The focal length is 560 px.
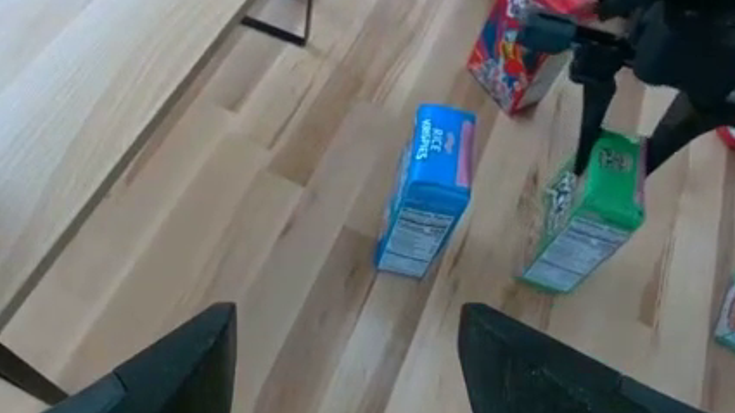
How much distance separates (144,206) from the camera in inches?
17.97

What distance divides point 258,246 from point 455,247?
16.8 centimetres

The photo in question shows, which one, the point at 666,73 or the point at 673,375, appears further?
the point at 673,375

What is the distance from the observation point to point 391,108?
55.9 centimetres

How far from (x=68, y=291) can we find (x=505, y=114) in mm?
433

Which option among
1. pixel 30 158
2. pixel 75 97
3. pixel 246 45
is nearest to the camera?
pixel 30 158

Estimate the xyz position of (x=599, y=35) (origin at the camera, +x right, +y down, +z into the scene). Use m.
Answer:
(0.143, -0.106, 0.370)

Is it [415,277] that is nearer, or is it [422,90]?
[415,277]

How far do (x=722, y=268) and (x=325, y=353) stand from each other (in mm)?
363

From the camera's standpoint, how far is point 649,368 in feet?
1.519

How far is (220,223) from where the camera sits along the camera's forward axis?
0.461 metres

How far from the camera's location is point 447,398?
0.421 m

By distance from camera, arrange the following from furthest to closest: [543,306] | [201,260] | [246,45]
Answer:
[246,45]
[543,306]
[201,260]

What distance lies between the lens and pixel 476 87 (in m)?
0.591

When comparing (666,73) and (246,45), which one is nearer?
(666,73)

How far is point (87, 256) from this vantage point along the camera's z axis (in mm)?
424

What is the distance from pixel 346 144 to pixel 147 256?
207 mm

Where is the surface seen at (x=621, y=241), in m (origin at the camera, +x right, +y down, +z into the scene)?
(0.171, 0.024, 0.400)

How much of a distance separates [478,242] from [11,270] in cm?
36.0

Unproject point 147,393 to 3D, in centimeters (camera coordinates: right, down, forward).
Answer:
(-2.7, 2.3, 6.5)

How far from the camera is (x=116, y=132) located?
0.316m

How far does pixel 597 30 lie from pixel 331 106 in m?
0.252

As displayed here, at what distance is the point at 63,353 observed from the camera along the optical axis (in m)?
0.383
